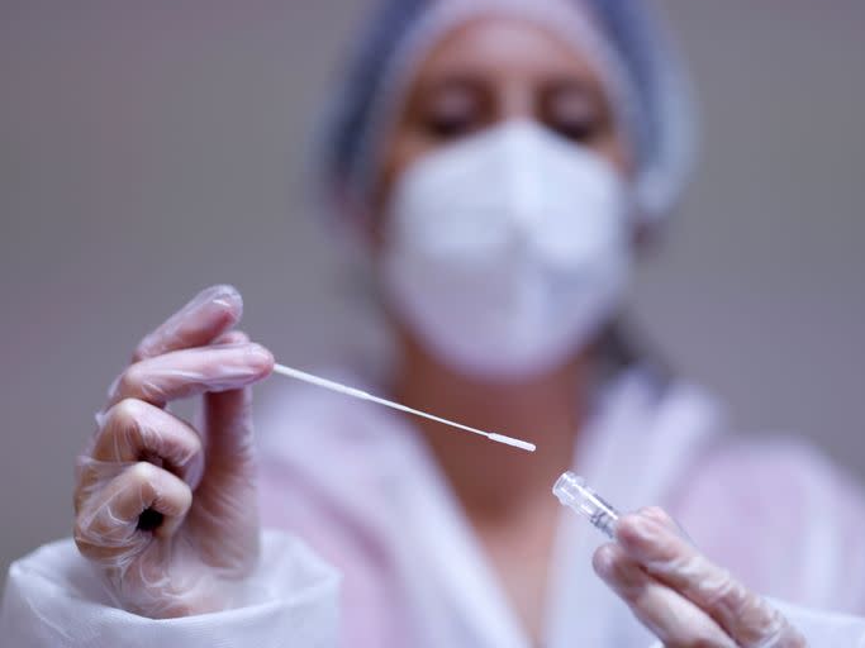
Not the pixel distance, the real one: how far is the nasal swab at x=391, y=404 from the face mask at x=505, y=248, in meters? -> 0.213 m
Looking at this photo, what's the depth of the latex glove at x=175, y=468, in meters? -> 0.516 m
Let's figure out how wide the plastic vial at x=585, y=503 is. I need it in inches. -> 0.4 in
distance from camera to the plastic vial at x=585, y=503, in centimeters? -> 51.2 cm
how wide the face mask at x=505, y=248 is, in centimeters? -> 14.3 cm
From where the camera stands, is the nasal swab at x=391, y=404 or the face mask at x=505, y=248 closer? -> the nasal swab
